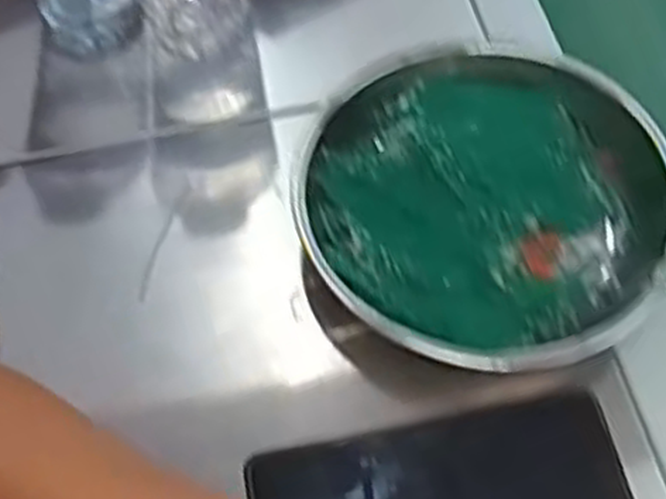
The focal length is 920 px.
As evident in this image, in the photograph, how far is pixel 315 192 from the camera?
47.6cm

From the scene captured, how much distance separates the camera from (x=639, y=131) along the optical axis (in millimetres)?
487

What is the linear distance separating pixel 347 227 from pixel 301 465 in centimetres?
12.2

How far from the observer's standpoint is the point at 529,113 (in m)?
0.497

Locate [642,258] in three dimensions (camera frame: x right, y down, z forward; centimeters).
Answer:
(15.5, 0.5, 46.6)

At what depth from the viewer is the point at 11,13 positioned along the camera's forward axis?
71.2 cm

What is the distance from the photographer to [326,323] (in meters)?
0.463

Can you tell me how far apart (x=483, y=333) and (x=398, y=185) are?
0.293ft

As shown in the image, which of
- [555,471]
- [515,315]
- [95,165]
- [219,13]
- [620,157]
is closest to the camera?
[555,471]

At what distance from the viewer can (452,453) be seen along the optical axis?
411mm

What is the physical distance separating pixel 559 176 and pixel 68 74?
1.109 ft

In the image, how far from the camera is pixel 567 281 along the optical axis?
0.467 m

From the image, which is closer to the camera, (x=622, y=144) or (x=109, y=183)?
(x=622, y=144)

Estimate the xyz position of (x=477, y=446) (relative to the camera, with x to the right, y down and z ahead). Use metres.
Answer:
(0.065, 0.088, 0.412)

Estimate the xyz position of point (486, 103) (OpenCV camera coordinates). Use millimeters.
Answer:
(83, -79, 499)

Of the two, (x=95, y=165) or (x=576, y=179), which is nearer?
(x=576, y=179)

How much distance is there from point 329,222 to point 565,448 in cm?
15.8

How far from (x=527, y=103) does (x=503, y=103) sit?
0.51 inches

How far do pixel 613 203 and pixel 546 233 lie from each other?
41 millimetres

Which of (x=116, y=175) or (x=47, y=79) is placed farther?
(x=116, y=175)

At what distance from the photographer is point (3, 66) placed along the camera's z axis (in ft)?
2.387

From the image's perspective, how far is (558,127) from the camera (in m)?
0.493

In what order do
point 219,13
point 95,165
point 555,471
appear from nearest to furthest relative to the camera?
point 555,471 < point 219,13 < point 95,165
